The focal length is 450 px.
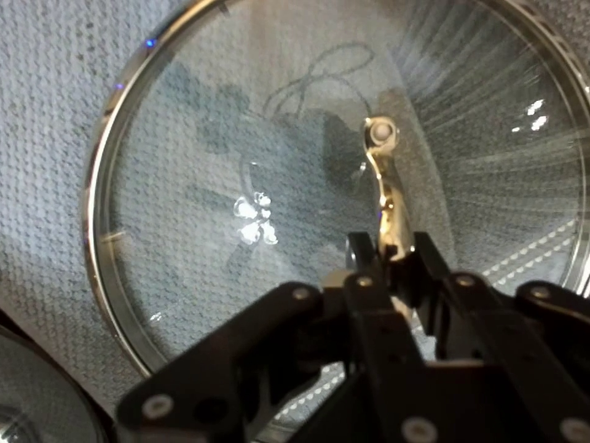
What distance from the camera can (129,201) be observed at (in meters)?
0.216

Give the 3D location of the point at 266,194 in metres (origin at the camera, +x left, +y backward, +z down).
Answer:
(0.014, -0.220, -0.013)

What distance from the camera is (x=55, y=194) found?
0.692 feet

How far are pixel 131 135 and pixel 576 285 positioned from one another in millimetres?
226

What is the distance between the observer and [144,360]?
223mm

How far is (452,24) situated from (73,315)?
0.228 meters

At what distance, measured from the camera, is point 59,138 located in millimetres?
204

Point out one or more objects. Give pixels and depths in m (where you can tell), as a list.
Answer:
- glass lid [192,184]
- shiny arched handle [387,178]: 0.172 m

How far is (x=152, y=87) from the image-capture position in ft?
0.662

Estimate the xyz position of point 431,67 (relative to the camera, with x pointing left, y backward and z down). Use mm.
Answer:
(-63, -206, -71)

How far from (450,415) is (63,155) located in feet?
0.638

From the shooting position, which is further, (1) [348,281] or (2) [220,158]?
(2) [220,158]

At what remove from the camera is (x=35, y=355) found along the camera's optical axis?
0.229 metres

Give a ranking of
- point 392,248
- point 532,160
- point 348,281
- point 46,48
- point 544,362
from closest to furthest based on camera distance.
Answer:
1. point 544,362
2. point 348,281
3. point 392,248
4. point 46,48
5. point 532,160

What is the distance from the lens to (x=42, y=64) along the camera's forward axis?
196 millimetres

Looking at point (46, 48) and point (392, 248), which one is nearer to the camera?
point (392, 248)

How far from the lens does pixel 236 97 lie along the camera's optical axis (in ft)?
0.673

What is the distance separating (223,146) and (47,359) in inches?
5.58
